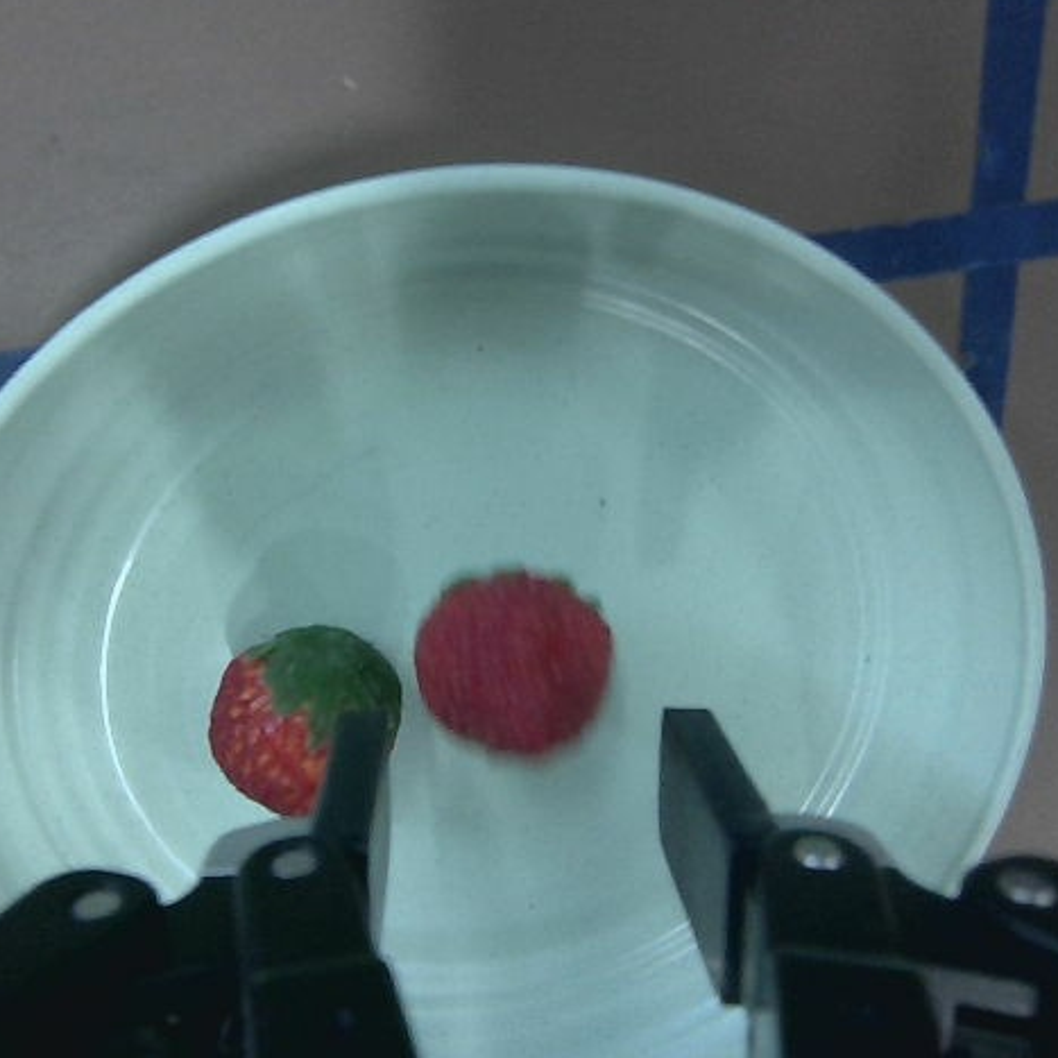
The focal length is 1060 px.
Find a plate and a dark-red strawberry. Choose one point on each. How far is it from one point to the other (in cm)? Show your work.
Plate: at (397, 384), depth ≈ 17.2 cm
Dark-red strawberry: at (286, 689), depth ≈ 16.9 cm
Difference across the image ≈ 5.2 cm
Depth difference = 17.2 − 16.9 = 0.3 cm
Total distance = √(difference across the image² + depth difference²) = √(5.2² + 0.3²) = 5.2 cm
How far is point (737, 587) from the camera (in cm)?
19.5
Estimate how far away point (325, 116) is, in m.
0.16
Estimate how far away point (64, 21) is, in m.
0.15
